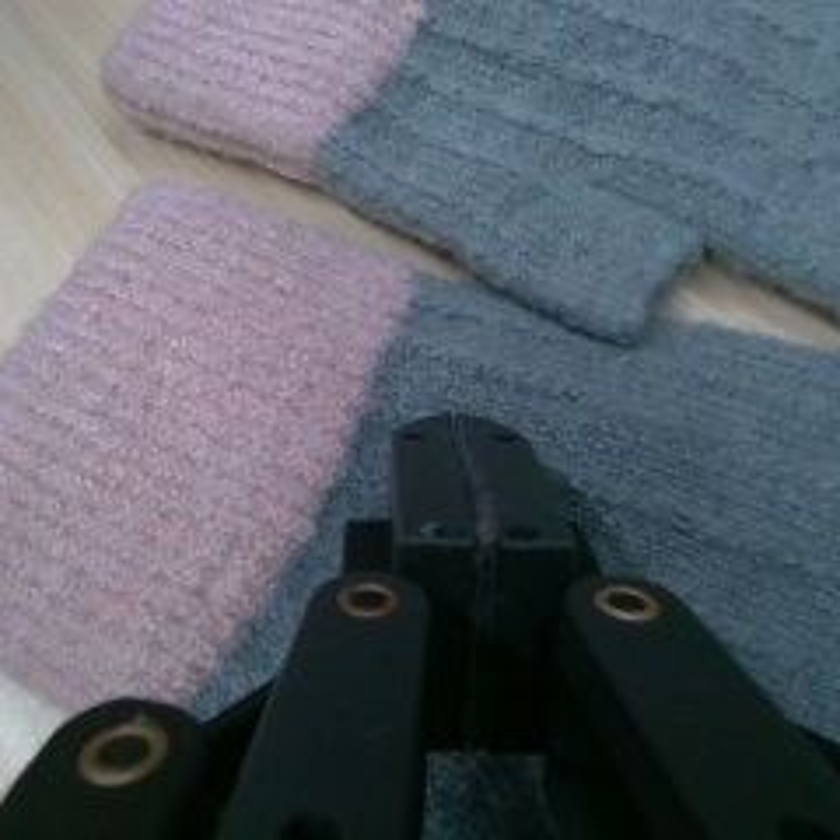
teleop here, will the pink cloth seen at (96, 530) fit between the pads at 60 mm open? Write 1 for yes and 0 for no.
0
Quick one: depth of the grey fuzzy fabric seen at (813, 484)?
111 mm
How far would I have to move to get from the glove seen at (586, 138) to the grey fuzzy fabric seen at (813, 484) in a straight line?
68 mm
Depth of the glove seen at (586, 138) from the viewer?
132 mm
